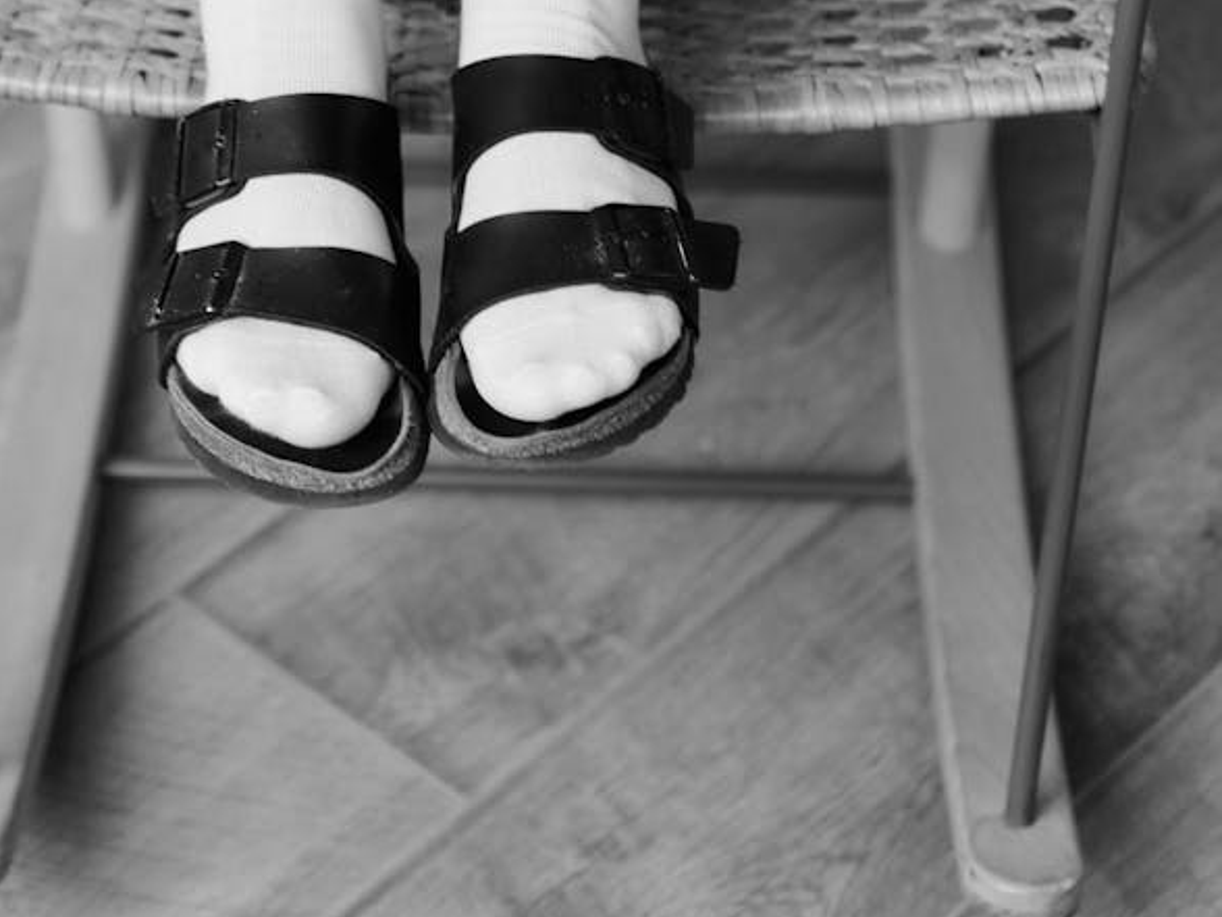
Q1. How much is the distance from the white sock at <271, 53> to the black sandal at <572, 242> (cm)? Number only.
A1. 14

Q2. From the metal chair leg at <1098, 221>, how far is the woven rattan panel at <747, 44> (cm)? Number only.
A2. 16

Q3. What's the z-distance of the metal chair leg at <1098, 221> from the camera (cm)? Number only.
A3. 168

